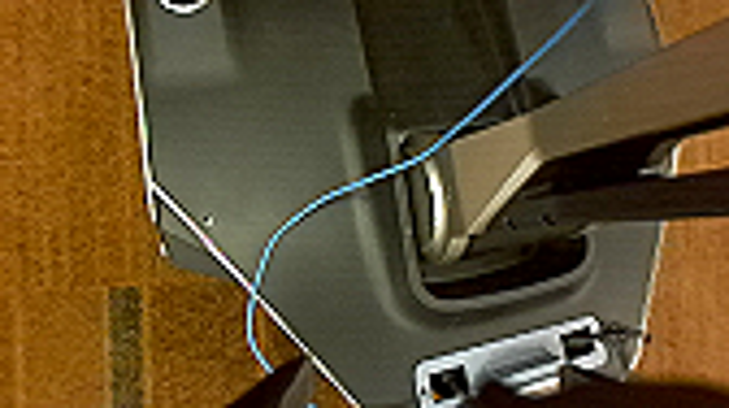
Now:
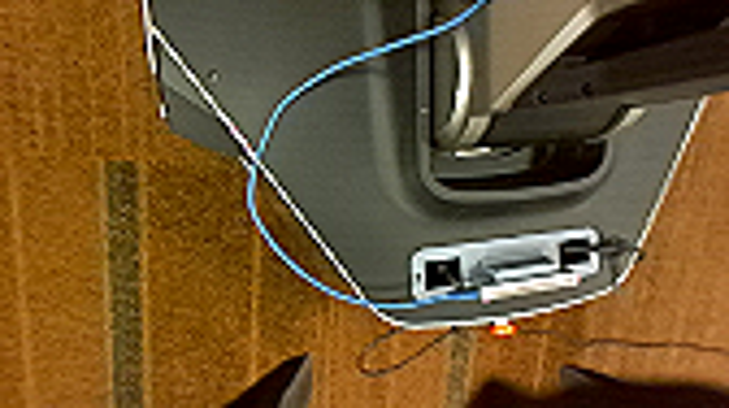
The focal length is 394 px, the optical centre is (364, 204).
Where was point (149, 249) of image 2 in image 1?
[153, 373]
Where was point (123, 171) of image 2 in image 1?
[127, 297]
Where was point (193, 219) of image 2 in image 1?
[196, 336]
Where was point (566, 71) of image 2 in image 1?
[527, 202]
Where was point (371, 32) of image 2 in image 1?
[350, 166]
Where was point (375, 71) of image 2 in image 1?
[358, 200]
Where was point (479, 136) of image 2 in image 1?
[461, 252]
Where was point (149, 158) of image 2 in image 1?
[153, 280]
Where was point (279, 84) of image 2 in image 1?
[271, 219]
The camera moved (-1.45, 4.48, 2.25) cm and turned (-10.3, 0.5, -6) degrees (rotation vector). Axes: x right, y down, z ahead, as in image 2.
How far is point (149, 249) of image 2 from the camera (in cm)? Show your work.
In image 1: (153, 373)
Lens distortion: small
Without the rotation = (153, 373) rotated by (10.3, -0.5, 6) degrees = (148, 274)
Shift in y = 274 - 249 = 25 px
Pixels from centre = 274 - 204 = 70 px
Depth = (focal length · move down - pixels from centre · move ahead) / shift = (394 · 4.48 - 70 · 2.25) / 25 = (1765.12 - 157.5) / 25 = 1607.62 / 25 = 64.3 cm
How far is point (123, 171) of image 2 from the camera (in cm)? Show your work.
In image 1: (127, 297)
Lens distortion: small
Without the rotation = (127, 297) rotated by (10.3, -0.5, 6) degrees = (122, 200)
Shift in y = 200 - 171 = 29 px
Pixels from centre = 200 - 204 = -4 px
Depth = (focal length · move down - pixels from centre · move ahead) / shift = (394 · 4.48 - (-4) · 2.25) / 29 = (1765.12 - (-9)) / 29 = 1774.12 / 29 = 61.2 cm
